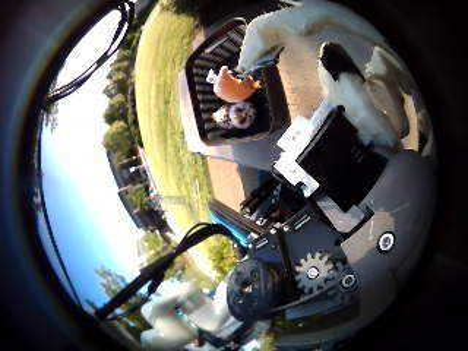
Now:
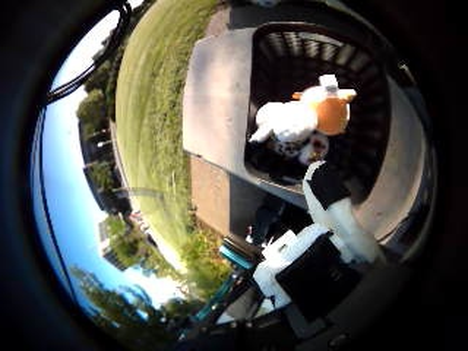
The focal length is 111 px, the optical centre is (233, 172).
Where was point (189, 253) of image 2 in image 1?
[214, 254]
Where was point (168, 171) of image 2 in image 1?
[193, 181]
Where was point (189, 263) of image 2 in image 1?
[215, 264]
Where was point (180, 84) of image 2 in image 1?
hidden
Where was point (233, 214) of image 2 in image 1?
hidden
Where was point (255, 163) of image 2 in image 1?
[210, 138]
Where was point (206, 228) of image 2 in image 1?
hidden
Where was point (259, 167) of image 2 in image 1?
[212, 140]
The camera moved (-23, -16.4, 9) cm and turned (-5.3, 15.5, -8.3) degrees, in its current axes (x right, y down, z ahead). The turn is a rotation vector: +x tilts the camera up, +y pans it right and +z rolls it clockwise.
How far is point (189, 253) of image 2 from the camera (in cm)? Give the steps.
Match in image 1: (214, 254)
Lens distortion: too large to triangulate
Estimated depth ≈ 161.4 cm
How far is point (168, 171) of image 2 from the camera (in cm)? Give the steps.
Match in image 1: (193, 181)
Lens distortion: too large to triangulate
Estimated depth ≈ 196.4 cm
